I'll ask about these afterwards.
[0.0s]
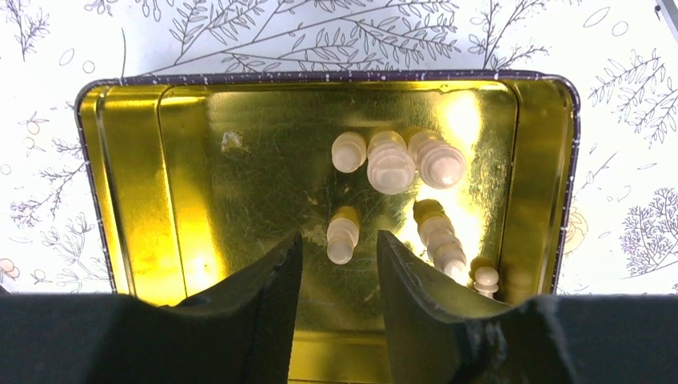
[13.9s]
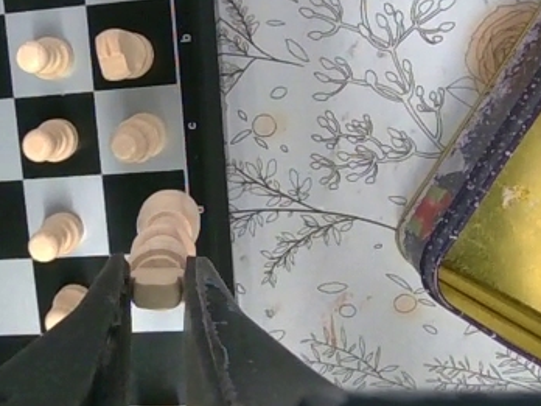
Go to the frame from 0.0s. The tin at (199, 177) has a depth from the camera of 0.174 m.
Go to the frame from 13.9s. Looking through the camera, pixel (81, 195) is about 0.250 m away.
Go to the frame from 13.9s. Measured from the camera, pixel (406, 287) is 0.275 m away.
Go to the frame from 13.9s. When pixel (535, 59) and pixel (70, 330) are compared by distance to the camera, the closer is pixel (70, 330).
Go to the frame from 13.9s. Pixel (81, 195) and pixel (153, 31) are 0.067 m apart.
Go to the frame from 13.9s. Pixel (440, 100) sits 0.262 m from the camera.
